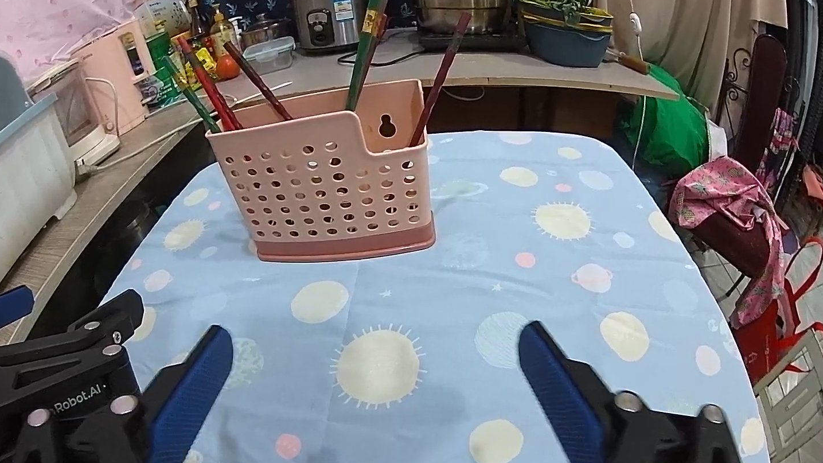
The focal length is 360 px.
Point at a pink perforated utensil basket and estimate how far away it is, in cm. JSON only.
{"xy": [327, 185], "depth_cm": 29.2}
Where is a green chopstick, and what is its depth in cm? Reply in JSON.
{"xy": [369, 27], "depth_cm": 22.1}
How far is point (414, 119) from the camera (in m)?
0.312
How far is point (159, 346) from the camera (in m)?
0.283
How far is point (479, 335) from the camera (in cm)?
25.5
